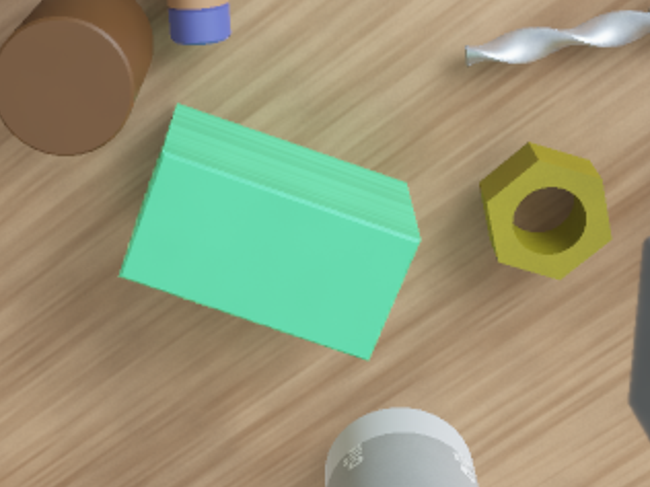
Find the real distance, not the image one, between the spot at pixel (182,344) and the cylinder @ (73,68). Round it.

0.11 m.

Tell me if the nut @ (558,241) is farther away than the cylinder @ (73,68). Return a boolean.

True

Give the 3D distance separating the spot at pixel (356,393) and the nut @ (558,241). Round it.

0.08 m.

